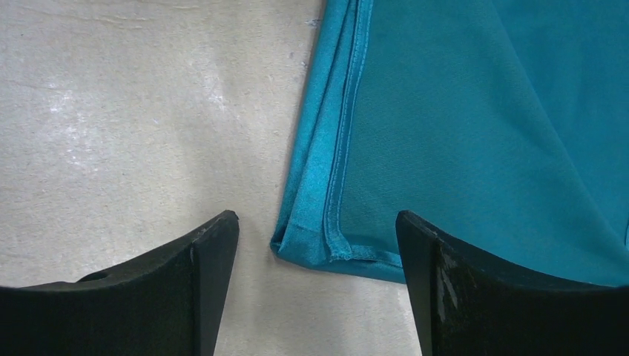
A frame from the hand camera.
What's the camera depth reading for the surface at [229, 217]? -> Its depth is about 5.3 inches.
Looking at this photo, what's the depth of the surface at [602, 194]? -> That's 8.1 inches.
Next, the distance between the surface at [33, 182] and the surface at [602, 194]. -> Around 12.3 inches.
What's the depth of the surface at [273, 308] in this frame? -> 6.3 inches, roughly.
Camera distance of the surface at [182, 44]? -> Its depth is about 6.0 inches.
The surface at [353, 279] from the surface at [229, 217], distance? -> Around 3.0 inches.
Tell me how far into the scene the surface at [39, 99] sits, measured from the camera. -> Looks like 5.4 inches.
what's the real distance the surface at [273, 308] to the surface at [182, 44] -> ~5.3 inches
